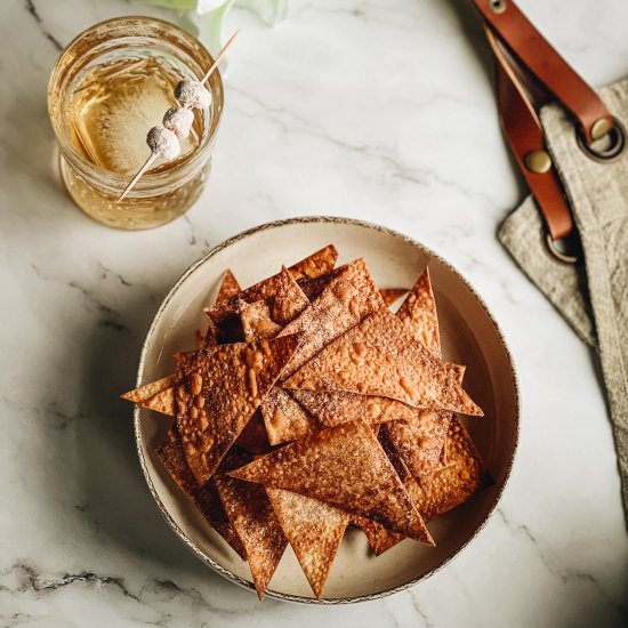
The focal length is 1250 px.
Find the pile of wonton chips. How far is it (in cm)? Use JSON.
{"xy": [319, 417], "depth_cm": 60.9}
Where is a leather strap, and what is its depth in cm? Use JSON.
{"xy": [528, 143], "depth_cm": 73.2}
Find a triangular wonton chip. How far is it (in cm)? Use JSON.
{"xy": [343, 476], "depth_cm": 60.7}
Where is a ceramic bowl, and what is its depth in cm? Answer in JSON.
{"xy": [457, 347], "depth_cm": 67.9}
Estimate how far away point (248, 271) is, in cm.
67.6
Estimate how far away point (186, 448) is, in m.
0.614
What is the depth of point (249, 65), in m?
0.726
